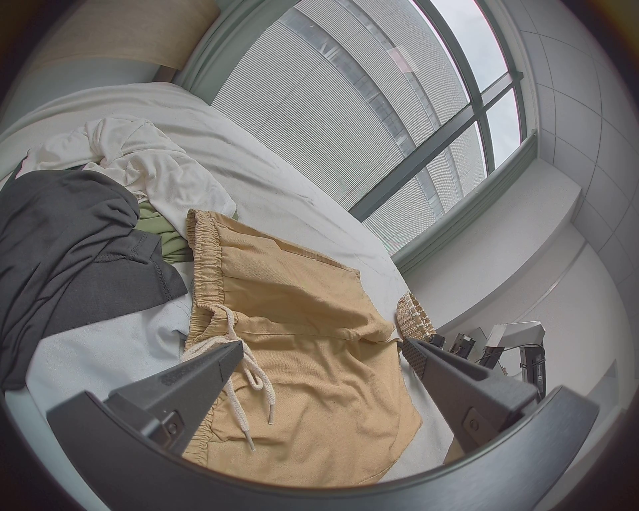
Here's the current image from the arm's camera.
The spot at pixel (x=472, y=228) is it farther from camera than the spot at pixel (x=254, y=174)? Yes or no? Yes.
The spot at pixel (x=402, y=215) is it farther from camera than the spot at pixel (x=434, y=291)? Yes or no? No.
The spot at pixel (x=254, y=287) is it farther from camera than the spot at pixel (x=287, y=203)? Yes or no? No.
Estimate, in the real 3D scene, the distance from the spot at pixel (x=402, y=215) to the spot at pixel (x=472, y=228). 101.6 centimeters.
